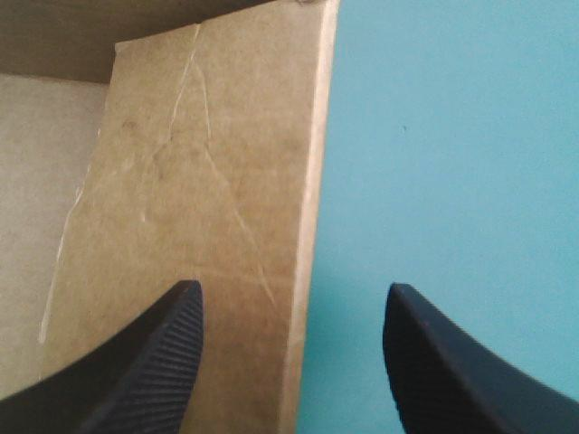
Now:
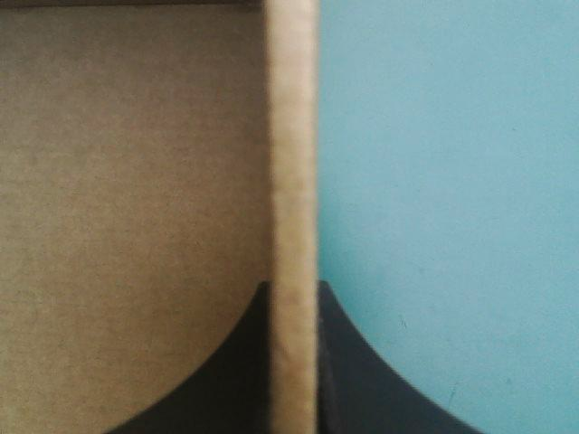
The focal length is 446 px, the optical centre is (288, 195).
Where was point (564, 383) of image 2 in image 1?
out of view
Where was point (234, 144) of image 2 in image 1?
out of view
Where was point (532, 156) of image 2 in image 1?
[408, 166]
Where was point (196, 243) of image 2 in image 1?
out of view
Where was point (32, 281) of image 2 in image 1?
out of view
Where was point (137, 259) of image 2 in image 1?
out of view
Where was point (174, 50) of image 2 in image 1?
out of view
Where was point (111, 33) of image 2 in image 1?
out of view
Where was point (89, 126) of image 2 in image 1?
out of view
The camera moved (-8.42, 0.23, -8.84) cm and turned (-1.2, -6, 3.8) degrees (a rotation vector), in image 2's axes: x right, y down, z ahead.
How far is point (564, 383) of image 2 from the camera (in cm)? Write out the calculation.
Match in image 1: out of view, so can't triangulate
Estimated depth ≈ 28.8 cm
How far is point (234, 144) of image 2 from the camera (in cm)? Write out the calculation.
Match in image 1: out of view, so can't triangulate
Estimated depth ≈ 15.6 cm
